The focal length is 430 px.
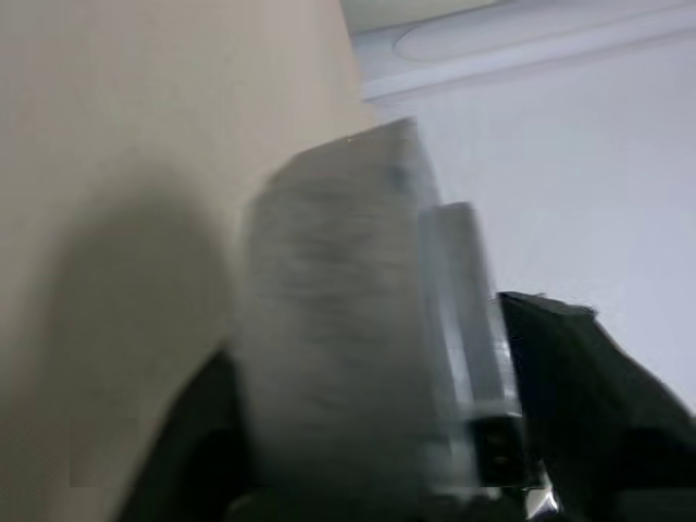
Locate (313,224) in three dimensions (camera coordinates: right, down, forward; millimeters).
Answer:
(-5, -6, 68)

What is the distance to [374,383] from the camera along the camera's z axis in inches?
2.41

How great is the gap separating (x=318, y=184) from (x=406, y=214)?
0.02 meters

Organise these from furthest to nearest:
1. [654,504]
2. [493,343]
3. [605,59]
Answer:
[605,59] → [493,343] → [654,504]

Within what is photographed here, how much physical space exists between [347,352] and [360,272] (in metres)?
0.01

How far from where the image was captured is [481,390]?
2.90 inches

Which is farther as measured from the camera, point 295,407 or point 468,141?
point 468,141

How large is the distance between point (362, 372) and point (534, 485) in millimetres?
39

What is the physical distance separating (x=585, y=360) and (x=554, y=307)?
1.4 centimetres

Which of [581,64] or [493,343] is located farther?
[581,64]

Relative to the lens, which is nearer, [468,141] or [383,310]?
[383,310]

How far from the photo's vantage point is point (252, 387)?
0.07 meters

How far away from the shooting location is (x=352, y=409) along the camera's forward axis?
0.06m

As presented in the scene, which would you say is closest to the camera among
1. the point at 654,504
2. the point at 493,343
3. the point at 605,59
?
the point at 654,504

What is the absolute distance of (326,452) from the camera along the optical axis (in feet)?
0.20

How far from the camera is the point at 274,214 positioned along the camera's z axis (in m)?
0.07

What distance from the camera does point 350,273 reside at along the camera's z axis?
6.4cm

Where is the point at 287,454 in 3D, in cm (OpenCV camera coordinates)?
(-0.9, 2.9, 6.4)

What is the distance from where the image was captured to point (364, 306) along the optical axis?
0.06 metres

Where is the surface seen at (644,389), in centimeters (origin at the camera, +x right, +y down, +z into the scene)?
(4.5, 2.0, 6.5)

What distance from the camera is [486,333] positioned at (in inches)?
3.05
